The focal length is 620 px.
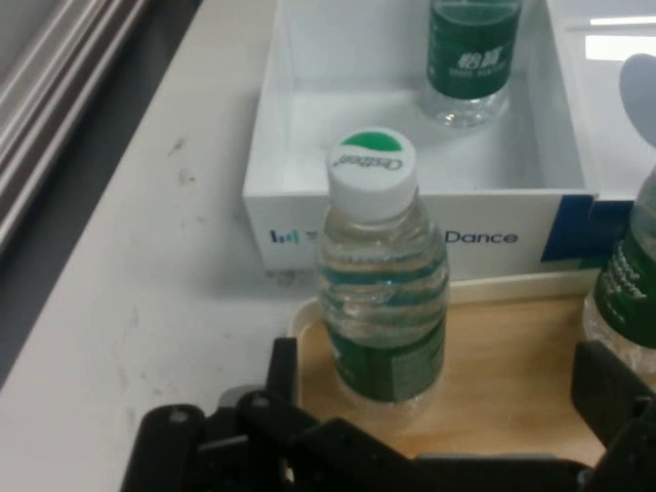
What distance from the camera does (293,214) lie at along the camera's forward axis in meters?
0.372

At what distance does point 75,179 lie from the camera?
754 millimetres

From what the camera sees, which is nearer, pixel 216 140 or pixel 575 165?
pixel 575 165

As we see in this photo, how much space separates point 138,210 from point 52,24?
35.1 cm

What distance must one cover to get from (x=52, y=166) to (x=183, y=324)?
33.2 cm

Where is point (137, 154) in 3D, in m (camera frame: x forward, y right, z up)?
(0.505, -0.155, 0.074)

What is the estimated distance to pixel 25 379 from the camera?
0.396m

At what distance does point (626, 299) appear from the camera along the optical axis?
1.033 feet

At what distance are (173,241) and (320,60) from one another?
0.634ft

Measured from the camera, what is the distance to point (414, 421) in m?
0.352

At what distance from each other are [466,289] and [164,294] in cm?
20.1

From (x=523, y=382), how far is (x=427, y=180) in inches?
6.45

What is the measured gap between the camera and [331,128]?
49.7 centimetres

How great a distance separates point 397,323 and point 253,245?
0.196 m

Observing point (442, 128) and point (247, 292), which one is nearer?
point (247, 292)

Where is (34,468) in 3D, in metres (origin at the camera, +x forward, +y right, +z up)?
(0.362, -0.170, -0.130)

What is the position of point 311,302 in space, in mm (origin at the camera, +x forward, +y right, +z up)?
(381, -11, -36)

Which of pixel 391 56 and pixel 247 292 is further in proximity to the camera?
pixel 391 56

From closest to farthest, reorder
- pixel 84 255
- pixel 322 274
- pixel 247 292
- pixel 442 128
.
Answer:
pixel 322 274, pixel 247 292, pixel 84 255, pixel 442 128

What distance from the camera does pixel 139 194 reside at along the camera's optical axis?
0.479 m

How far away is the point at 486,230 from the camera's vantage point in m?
0.371

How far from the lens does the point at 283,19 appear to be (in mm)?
475

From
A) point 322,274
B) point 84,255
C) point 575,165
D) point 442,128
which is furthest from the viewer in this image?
point 442,128
